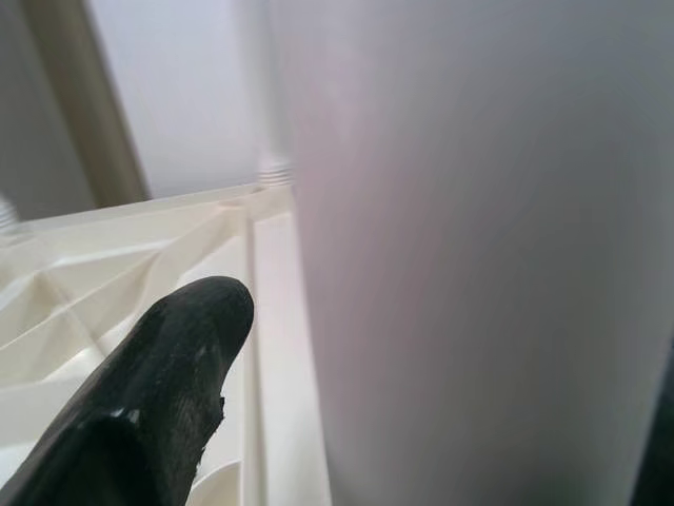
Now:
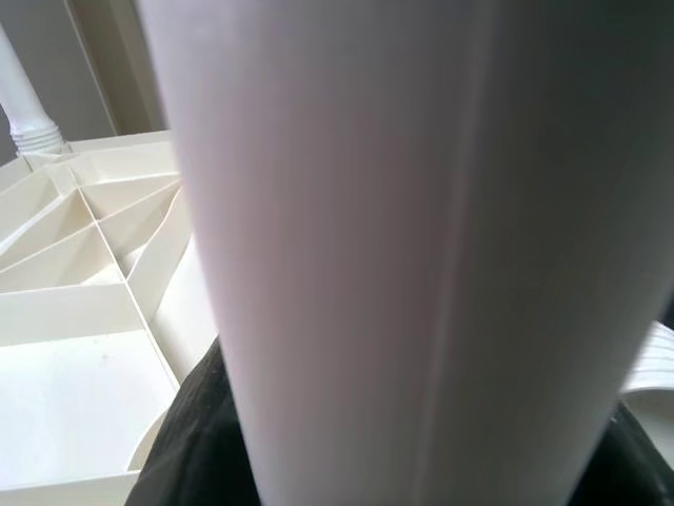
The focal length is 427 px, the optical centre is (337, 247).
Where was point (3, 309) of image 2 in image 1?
out of view
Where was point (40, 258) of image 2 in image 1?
out of view
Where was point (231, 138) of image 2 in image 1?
out of view
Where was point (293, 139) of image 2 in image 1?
out of view
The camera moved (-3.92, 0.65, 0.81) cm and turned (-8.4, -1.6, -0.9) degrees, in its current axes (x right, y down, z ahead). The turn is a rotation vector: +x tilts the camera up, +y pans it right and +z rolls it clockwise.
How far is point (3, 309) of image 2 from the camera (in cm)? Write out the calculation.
In image 1: out of view, so can't triangulate
Depth by eye ≈ 23.5 cm
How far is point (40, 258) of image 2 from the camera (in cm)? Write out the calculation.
In image 1: out of view, so can't triangulate
Depth by eye ≈ 28.5 cm
